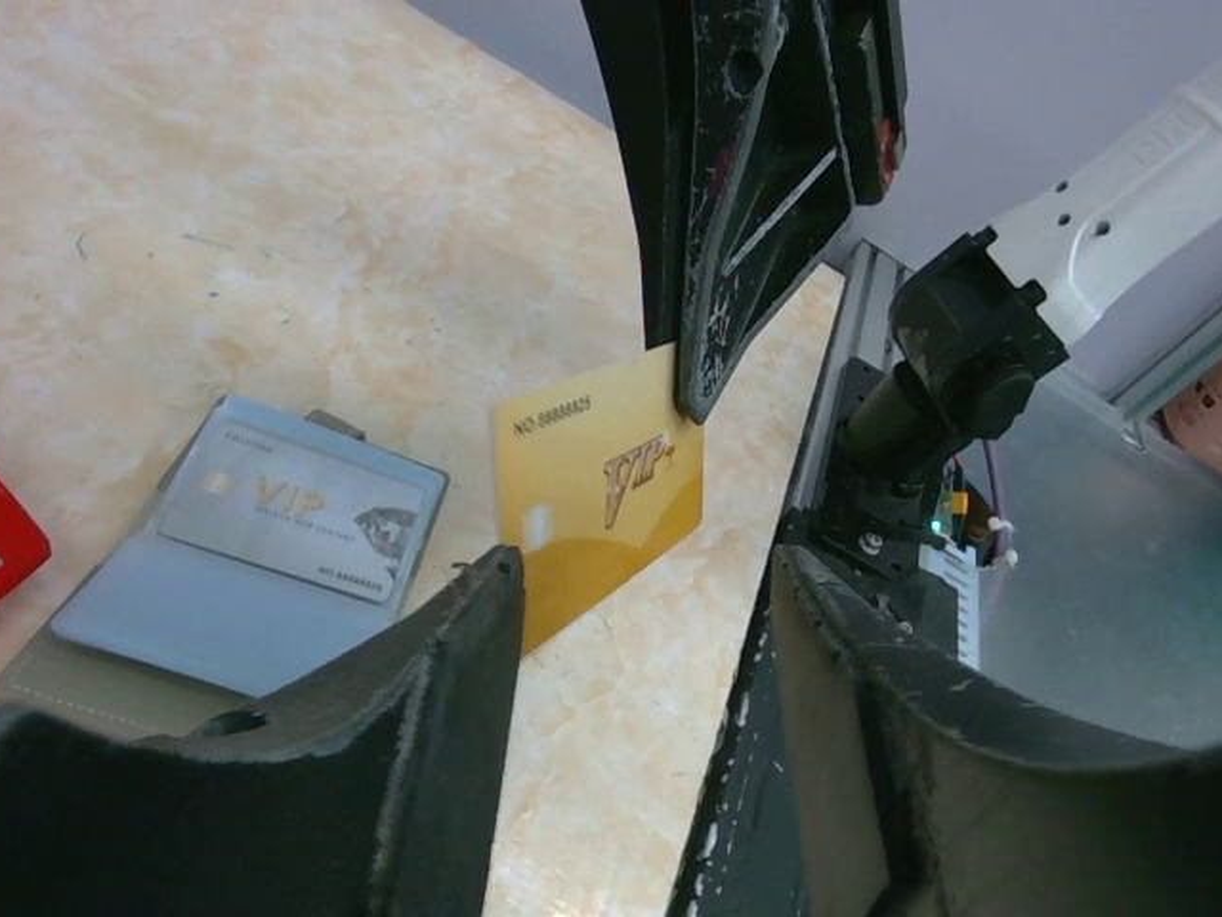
In camera depth, does carrying the gold card at (600, 449) to the silver-grey credit card at (275, 505) take it farther from the lens or closer to the lens? farther
In the photo, is the silver-grey credit card at (275, 505) further right or further left than the gold card at (600, 449)? left
